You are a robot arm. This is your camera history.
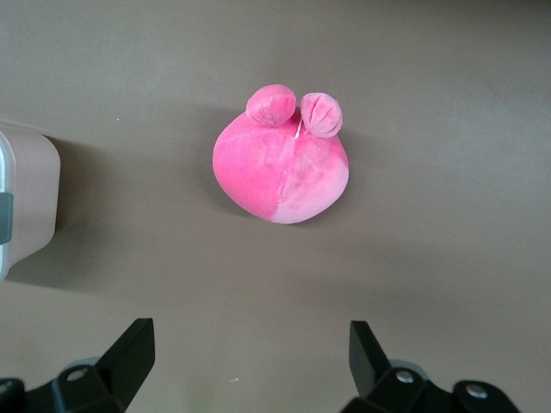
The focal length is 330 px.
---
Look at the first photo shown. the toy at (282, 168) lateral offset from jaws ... 1.9 centimetres to the right.
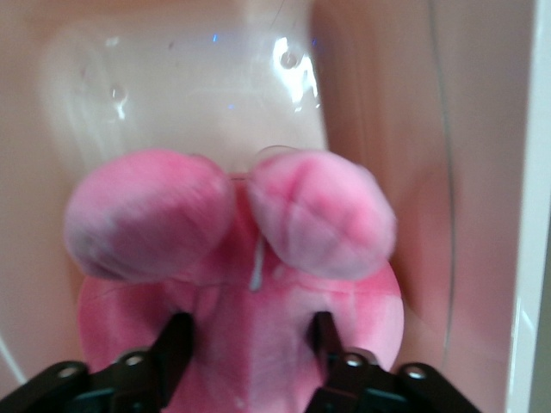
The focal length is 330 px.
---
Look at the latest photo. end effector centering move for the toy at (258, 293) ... 0.2 centimetres to the right, then 2.2 centimetres up.
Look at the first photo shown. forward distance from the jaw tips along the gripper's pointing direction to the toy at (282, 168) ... 24.6 centimetres.
